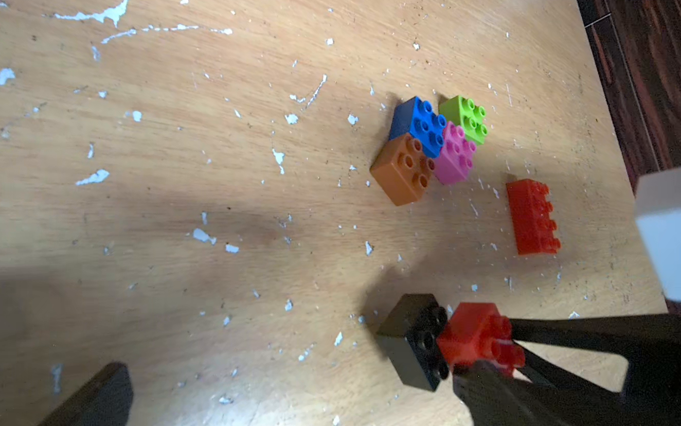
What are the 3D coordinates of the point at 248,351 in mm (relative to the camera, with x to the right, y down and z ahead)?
(-43, 58, 158)

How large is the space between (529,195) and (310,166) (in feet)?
0.77

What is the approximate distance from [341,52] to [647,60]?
0.69 meters

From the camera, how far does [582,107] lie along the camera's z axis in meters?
0.58

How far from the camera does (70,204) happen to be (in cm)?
11.7

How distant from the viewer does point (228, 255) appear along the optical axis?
15.8cm

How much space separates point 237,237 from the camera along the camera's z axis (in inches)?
6.39

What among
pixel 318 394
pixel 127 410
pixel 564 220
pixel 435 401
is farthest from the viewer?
pixel 564 220

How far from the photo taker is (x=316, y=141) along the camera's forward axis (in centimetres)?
20.5

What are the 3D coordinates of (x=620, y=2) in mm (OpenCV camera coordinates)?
(499, -361, 678)

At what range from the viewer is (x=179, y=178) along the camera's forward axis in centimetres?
14.7

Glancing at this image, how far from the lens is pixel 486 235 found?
31.4 centimetres

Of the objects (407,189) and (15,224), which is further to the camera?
(407,189)

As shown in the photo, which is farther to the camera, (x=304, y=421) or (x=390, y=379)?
(x=390, y=379)

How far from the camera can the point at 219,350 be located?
0.15m

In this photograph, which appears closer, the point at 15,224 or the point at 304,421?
the point at 15,224

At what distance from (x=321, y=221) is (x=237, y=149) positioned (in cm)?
6.1

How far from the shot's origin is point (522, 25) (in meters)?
0.48

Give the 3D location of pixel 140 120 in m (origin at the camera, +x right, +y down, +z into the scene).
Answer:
(-0.088, -0.038, 0.139)

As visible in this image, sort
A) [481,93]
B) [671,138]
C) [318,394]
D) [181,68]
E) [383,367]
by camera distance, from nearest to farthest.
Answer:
1. [181,68]
2. [318,394]
3. [383,367]
4. [481,93]
5. [671,138]

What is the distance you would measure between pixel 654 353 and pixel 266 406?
0.16m

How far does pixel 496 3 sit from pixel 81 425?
0.53 m

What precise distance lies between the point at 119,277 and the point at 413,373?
0.487 ft
